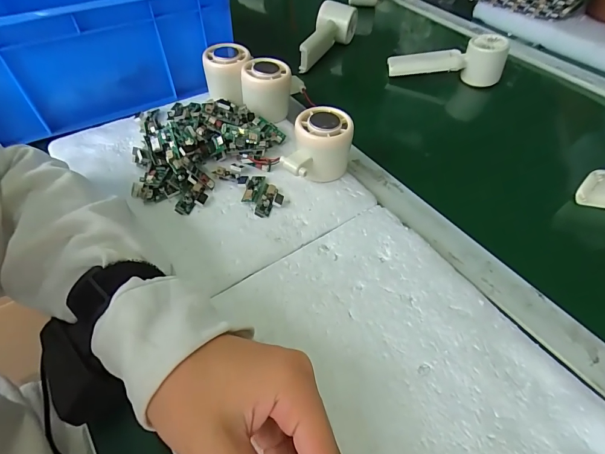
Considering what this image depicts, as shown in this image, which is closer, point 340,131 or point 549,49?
point 340,131

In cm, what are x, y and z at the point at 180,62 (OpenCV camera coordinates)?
(-15.0, -20.3, 44.2)

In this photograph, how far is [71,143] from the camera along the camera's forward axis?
39.6 cm

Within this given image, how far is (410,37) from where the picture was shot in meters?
0.849

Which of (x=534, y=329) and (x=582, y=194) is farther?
(x=582, y=194)

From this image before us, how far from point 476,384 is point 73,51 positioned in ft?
1.558

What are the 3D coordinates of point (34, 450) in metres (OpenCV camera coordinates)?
(-0.198, 0.165, 0.265)

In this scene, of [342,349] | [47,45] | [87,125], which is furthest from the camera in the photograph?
[87,125]

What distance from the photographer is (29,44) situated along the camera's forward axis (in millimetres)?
350

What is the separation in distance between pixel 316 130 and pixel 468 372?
0.762 feet

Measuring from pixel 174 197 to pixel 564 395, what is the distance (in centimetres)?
34.8

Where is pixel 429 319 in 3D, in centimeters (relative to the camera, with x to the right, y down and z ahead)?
(9.8, 7.1, 27.8)

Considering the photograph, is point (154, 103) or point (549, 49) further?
point (549, 49)

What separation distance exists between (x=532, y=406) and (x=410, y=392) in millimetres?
83

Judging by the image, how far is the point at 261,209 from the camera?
1.105 feet

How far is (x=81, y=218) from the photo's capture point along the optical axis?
235 millimetres

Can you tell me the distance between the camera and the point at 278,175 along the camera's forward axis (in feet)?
1.233

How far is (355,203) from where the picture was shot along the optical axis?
350 mm

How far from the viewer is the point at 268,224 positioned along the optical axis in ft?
1.087

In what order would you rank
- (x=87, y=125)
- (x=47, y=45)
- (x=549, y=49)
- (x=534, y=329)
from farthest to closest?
1. (x=549, y=49)
2. (x=87, y=125)
3. (x=47, y=45)
4. (x=534, y=329)

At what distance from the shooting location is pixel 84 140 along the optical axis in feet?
1.309

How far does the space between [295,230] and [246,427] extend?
0.596 feet

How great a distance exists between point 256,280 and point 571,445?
23.9 cm
